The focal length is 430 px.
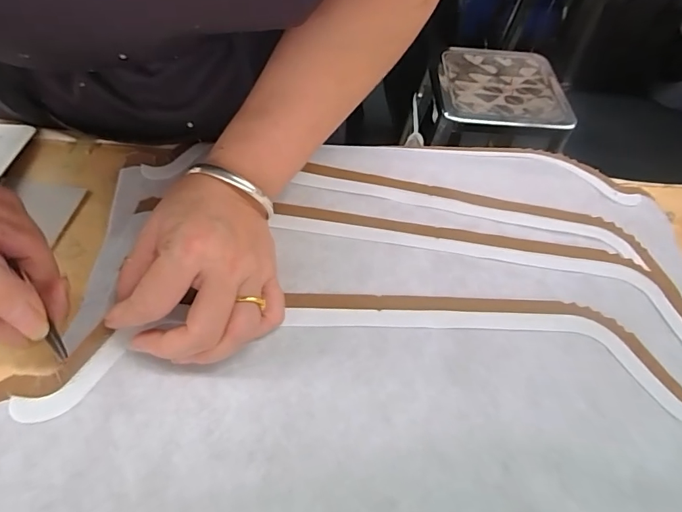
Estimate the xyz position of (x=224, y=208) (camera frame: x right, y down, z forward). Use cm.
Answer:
(-6.8, -2.8, 24.7)

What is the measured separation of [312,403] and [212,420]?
0.177 feet

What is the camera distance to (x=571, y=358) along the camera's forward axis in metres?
0.266

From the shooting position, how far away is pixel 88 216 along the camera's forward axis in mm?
302

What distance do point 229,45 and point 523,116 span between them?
2.586 ft

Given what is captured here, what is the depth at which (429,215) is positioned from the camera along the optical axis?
326 mm

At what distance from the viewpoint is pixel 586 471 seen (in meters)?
0.227

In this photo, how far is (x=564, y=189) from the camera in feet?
1.145

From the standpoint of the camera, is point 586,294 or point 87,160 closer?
point 586,294

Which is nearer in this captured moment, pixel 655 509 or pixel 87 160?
pixel 655 509

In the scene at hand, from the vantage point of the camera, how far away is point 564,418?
0.246m

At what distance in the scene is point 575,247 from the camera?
0.314 m

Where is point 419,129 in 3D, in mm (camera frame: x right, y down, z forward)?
(191, -307, 1046)

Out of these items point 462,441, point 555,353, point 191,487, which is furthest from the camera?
point 555,353

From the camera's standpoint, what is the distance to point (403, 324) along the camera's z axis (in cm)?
27.1

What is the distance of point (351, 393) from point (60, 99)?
0.934 ft

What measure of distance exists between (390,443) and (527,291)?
0.462 feet

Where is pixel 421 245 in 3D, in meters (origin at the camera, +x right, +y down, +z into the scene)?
(0.057, -0.007, 0.306)

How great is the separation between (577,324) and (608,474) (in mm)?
88

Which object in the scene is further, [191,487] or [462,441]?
[462,441]

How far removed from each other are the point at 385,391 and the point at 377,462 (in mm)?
38

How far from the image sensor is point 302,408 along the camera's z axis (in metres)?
0.237

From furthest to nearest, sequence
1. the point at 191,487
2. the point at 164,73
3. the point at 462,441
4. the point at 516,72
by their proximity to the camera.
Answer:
1. the point at 516,72
2. the point at 164,73
3. the point at 462,441
4. the point at 191,487
